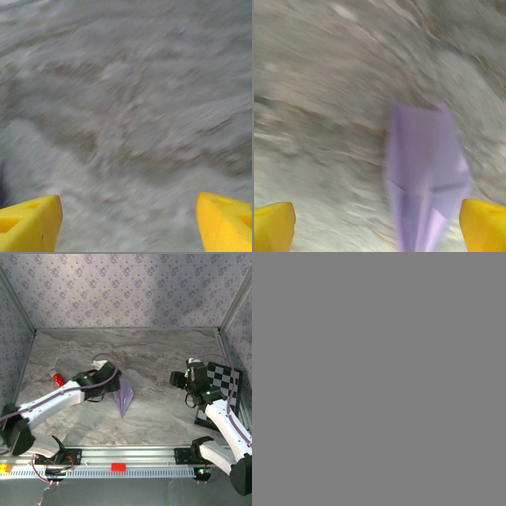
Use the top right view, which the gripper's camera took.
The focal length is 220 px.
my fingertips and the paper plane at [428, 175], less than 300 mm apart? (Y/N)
Y
